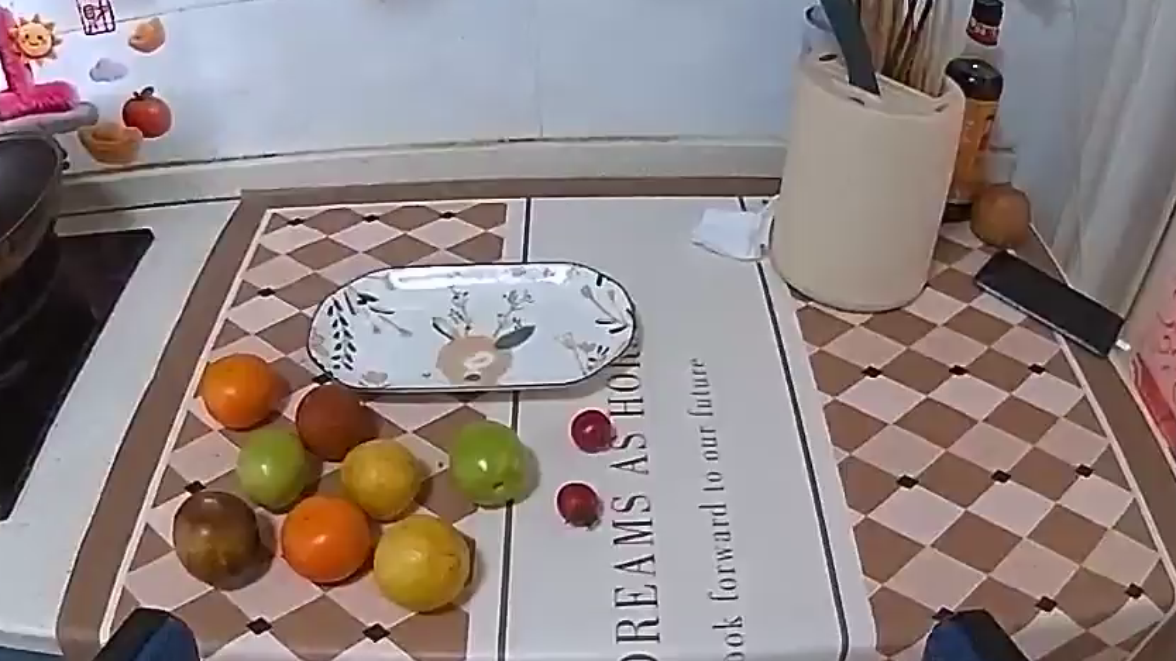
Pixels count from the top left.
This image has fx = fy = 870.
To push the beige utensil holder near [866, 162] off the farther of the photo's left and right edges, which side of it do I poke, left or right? right
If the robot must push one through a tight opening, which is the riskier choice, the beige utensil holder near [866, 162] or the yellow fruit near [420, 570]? the beige utensil holder
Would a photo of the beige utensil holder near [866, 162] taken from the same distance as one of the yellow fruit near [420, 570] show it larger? yes
